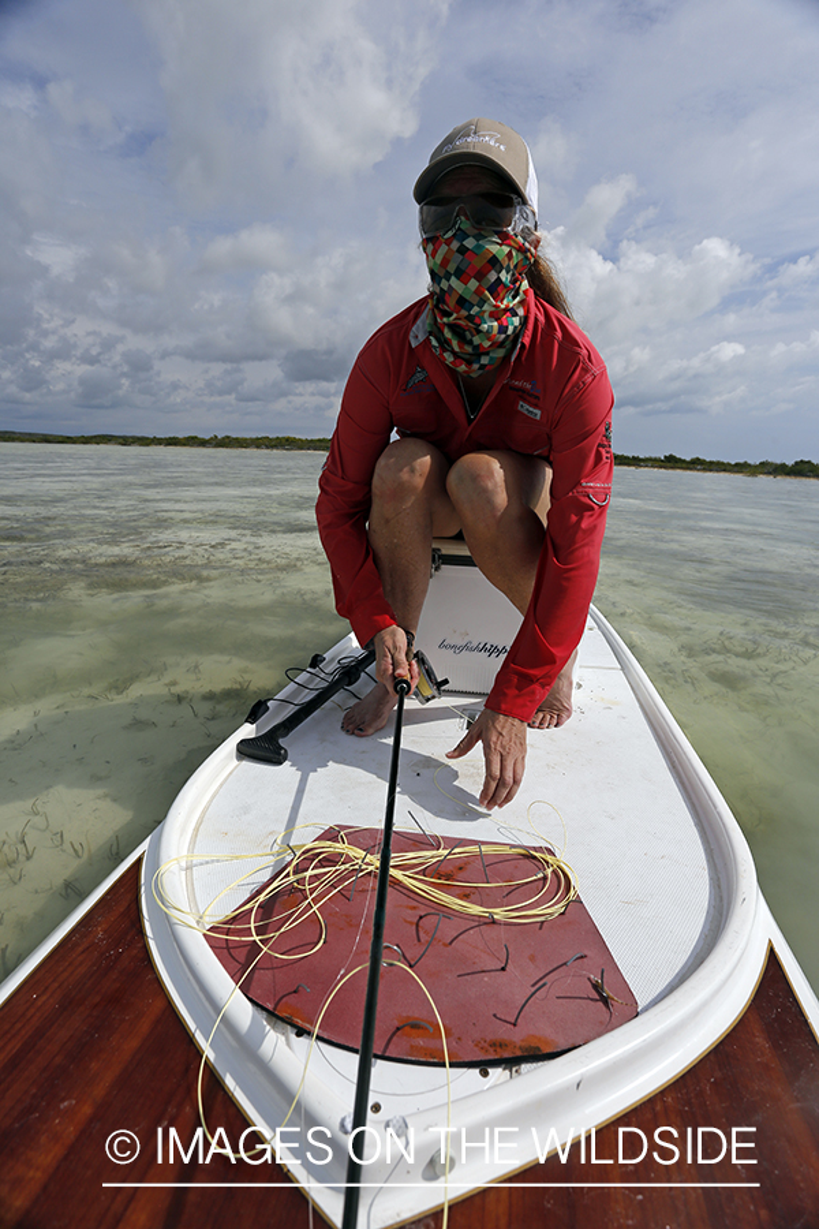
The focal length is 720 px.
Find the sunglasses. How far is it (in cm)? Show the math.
Location: (475, 213)
Opposite edges: (418, 215), (534, 213)
Apparent span = √((534 - 418)² + (215 - 213)²) = 116 px
Physical span ≈ 16.8 cm
Depth = focal length × physical span / apparent span = 720 × 16.8 / 116 = 104.3 cm
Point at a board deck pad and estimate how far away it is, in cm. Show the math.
Location: (436, 949)
Opposite edges: (210, 929), (628, 986)
Apparent span = √((628 - 210)² + (986 - 929)²) = 422 px
Physical span ≈ 45.1 cm
Depth = focal length × physical span / apparent span = 720 × 45.1 / 422 = 76.9 cm
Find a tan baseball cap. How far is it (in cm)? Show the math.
Location: (482, 153)
Opposite edges: (430, 156), (531, 159)
Apparent span = √((531 - 430)² + (159 - 156)²) = 101 px
Physical span ≈ 14.4 cm
Depth = focal length × physical span / apparent span = 720 × 14.4 / 101 = 102.7 cm
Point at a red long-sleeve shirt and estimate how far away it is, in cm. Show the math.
Location: (508, 418)
Opposite edges: (426, 303), (533, 713)
Apparent span = √((533 - 426)² + (713 - 303)²) = 424 px
Physical span ≈ 66.5 cm
Depth = focal length × physical span / apparent span = 720 × 66.5 / 424 = 112.9 cm
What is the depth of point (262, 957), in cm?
76.9
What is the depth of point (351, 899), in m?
0.846
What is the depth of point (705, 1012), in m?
0.715
